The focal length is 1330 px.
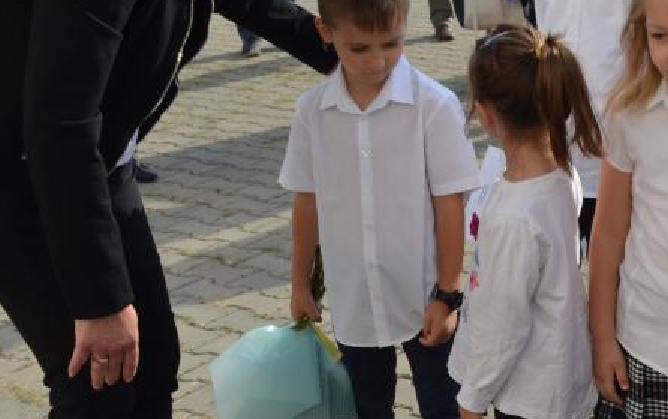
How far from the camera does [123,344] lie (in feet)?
8.91

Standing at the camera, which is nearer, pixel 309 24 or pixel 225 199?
pixel 309 24

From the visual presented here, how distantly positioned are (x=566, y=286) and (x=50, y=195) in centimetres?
108

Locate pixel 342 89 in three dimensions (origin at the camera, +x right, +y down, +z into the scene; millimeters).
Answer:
(22, -292, 3245)

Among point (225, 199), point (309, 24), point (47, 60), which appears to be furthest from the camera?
point (225, 199)

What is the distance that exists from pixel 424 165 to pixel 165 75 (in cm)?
71

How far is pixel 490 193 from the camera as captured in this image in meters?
2.92

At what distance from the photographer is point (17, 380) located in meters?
4.86

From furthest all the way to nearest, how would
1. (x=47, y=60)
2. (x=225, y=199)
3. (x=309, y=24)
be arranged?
1. (x=225, y=199)
2. (x=309, y=24)
3. (x=47, y=60)

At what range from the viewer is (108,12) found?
99.7 inches

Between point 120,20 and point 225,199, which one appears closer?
point 120,20

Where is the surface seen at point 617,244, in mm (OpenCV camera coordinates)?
(619, 77, 2849)

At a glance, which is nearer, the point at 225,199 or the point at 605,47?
the point at 605,47

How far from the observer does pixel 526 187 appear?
9.26 feet

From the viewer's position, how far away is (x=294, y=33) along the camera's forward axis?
333 centimetres

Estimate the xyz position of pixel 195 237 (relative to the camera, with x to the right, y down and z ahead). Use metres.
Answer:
(-0.63, 0.13, 6.21)

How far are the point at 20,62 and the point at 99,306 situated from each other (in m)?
0.49

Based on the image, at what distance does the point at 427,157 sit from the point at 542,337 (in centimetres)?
59

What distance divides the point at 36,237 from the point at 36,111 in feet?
1.35

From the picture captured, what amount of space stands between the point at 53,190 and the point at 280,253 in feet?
11.1

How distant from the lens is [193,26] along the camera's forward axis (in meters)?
2.95

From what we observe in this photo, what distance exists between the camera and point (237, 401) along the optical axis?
10.8ft

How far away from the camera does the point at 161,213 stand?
259 inches
